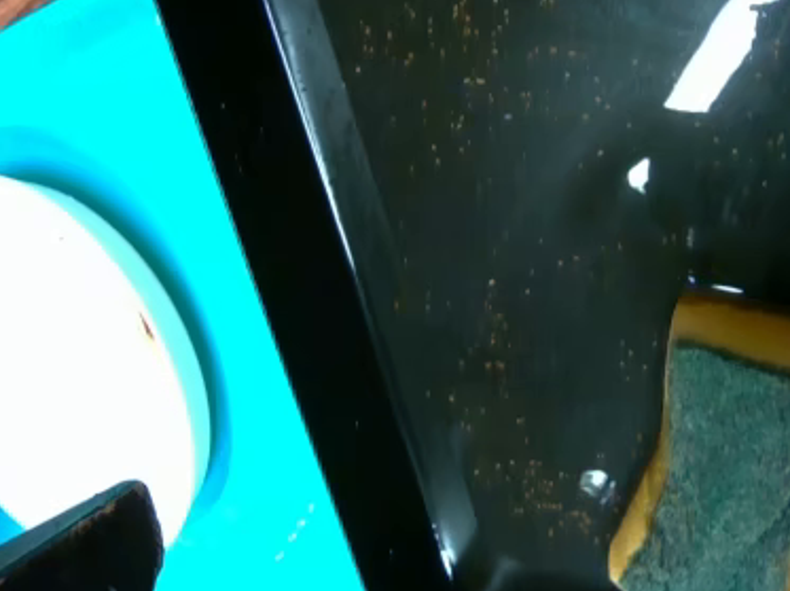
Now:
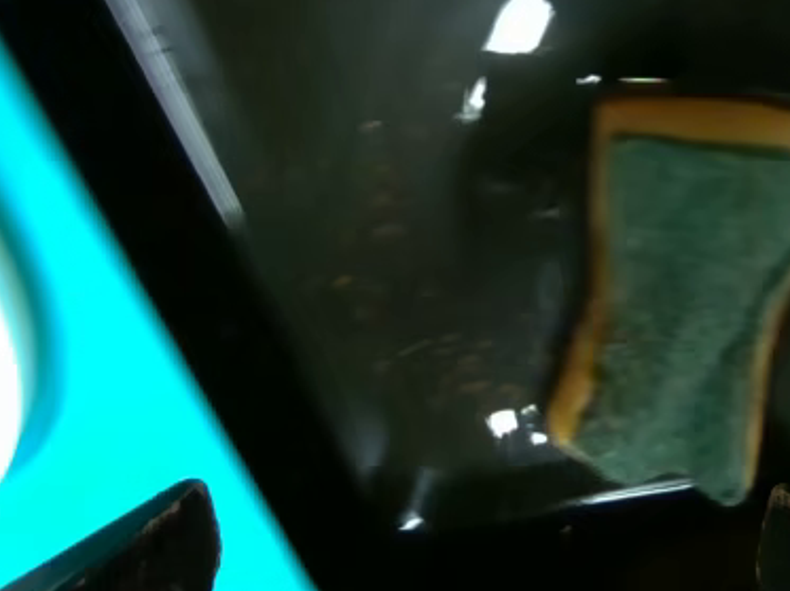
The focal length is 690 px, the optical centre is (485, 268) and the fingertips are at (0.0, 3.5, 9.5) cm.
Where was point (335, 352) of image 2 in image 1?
[440, 451]
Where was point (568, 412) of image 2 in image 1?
[622, 553]
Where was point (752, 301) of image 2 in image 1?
[789, 499]
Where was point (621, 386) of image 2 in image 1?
[668, 543]
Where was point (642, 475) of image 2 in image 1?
out of view
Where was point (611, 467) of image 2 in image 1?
out of view
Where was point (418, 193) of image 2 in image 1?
[522, 341]
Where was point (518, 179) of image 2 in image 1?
[609, 345]
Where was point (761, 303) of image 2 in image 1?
out of view
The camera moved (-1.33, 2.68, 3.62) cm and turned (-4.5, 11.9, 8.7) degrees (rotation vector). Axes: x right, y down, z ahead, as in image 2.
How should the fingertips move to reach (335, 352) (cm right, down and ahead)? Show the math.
Match in image 1: (440, 451)
Lens distortion: small
Corrected for the turn = (440, 451) rotated by (4.5, -11.9, -8.7) degrees = (320, 415)
Parallax in y = 415 - 352 = 63 px
Pixels from centre = 415 - 268 = 147 px
Depth = (focal length * move down - pixels from centre * move ahead) / parallax = (690 * 2.68 - 147 * 3.62) / 63 = (1849.2 - 532.14) / 63 = 1317.06 / 63 = 20.9 cm
Right of the camera = (x - centre x) * depth / focal length = (335 - 485) * 20.9 / 690 = -4.5 cm
Down from the camera = (y - centre y) * depth / focal length = (352 - 268) * 20.9 / 690 = 2.5 cm
From the fingertips = (right, down, depth) - fingertips = (-4.5, 2.5, 20.9) - (0.0, 3.5, 9.5) = (-4.5, -1.0, 11.4) cm
Between the fingers? no
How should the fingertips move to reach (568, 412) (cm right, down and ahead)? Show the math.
Match in image 1: (622, 553)
Lens distortion: small
Corrected for the turn = (622, 553) rotated by (4.5, -11.9, -8.7) degrees = (511, 473)
Parallax in y = 473 - 412 = 61 px
Pixels from centre = 473 - 268 = 205 px
Depth = (focal length * move down - pixels from centre * move ahead) / parallax = (690 * 2.68 - 205 * 3.62) / 61 = (1849.2 - 742.1) / 61 = 1107.1 / 61 = 18.1 cm
Right of the camera = (x - centre x) * depth / focal length = (568 - 485) * 18.1 / 690 = 2.2 cm
Down from the camera = (y - centre y) * depth / focal length = (412 - 268) * 18.1 / 690 = 3.8 cm
From the fingertips = (right, down, depth) - fingertips = (2.2, 3.8, 18.1) - (0.0, 3.5, 9.5) = (2.2, 0.3, 8.6) cm
Between the fingers? no
